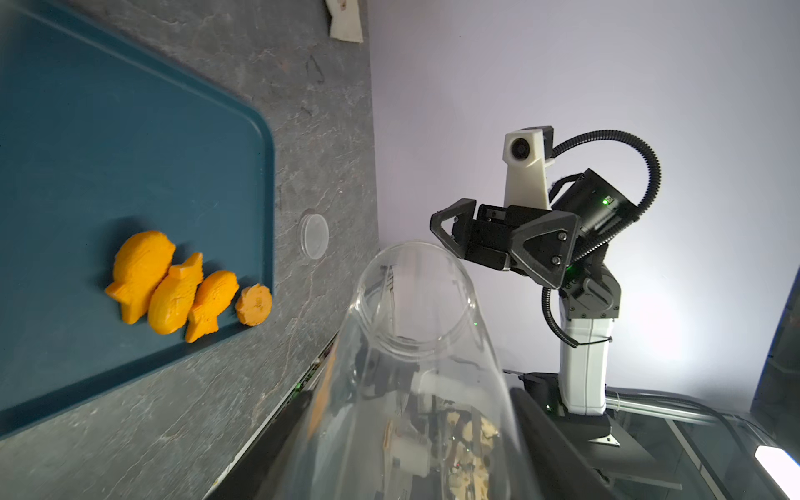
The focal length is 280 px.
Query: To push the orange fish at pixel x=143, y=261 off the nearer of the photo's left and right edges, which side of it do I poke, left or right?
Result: Right
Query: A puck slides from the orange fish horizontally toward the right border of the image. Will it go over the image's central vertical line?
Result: Yes
